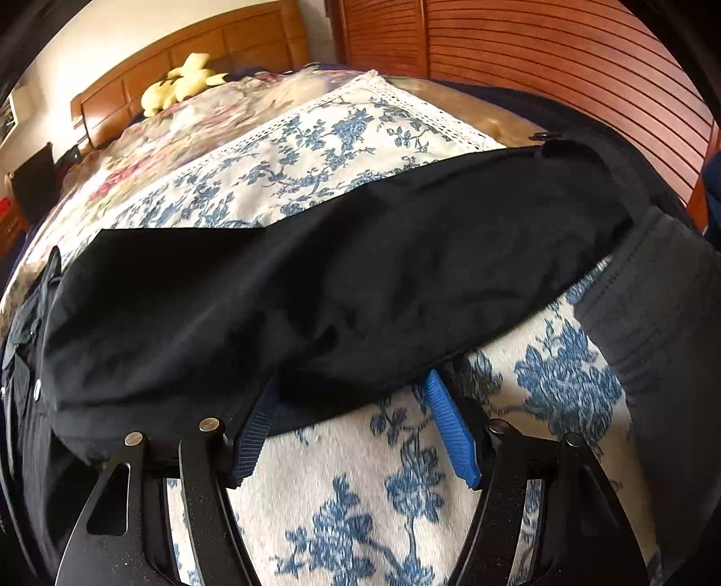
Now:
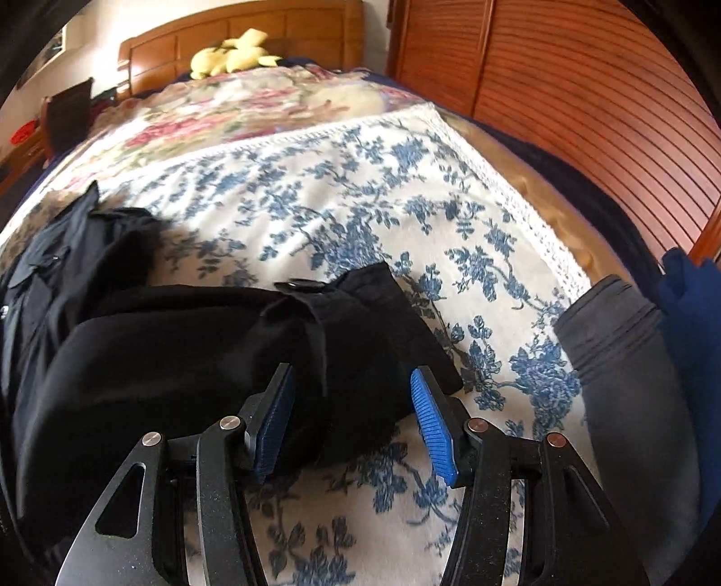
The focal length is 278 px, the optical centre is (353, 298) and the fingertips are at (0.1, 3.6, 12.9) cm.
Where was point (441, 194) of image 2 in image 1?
[393, 161]
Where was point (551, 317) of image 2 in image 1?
[570, 298]
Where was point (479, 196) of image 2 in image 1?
[442, 152]
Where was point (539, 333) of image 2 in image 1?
[552, 318]
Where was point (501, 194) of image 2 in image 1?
[468, 144]
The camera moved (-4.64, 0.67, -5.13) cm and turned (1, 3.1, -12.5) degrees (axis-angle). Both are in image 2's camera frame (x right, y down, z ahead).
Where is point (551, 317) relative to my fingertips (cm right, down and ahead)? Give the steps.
Same point in image 1: (570, 298)
Lens distortion: too large to triangulate
Depth by eye ≈ 17.0 cm
Right of the camera ≈ 14.9 cm
Down from the camera ≈ 1.4 cm
From the fingertips = (right, down, depth) - fingertips = (14.9, 1.4, 17.0) - (0.1, 3.6, 12.9) = (14.8, -2.2, 4.1) cm
Between the fingers? no
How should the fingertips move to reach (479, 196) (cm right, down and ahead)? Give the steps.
Same point in image 1: (442, 152)
Lens distortion: too large to triangulate
Depth by eye ≈ 25.6 cm
Right of the camera ≈ 13.2 cm
Down from the camera ≈ -10.7 cm
From the fingertips = (right, down, depth) - fingertips = (13.2, -10.7, 25.6) - (0.1, 3.6, 12.9) = (13.1, -14.3, 12.7) cm
Between the fingers? no
